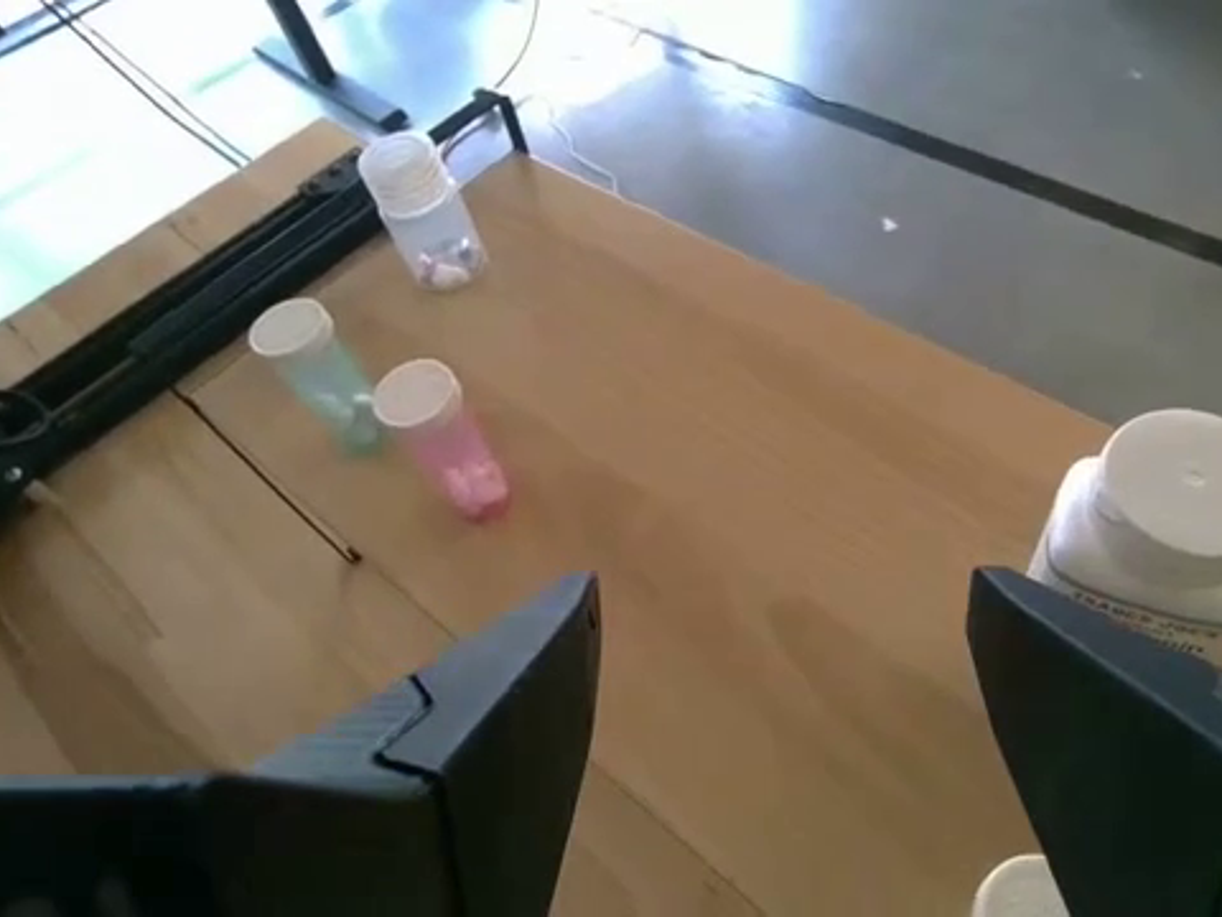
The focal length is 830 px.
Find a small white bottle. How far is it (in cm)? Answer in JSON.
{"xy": [428, 220], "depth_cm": 33.7}
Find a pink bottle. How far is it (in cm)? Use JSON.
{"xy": [423, 411], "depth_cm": 24.9}
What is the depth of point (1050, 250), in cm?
167.0
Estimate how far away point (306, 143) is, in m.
0.70
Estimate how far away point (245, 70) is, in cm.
241.8
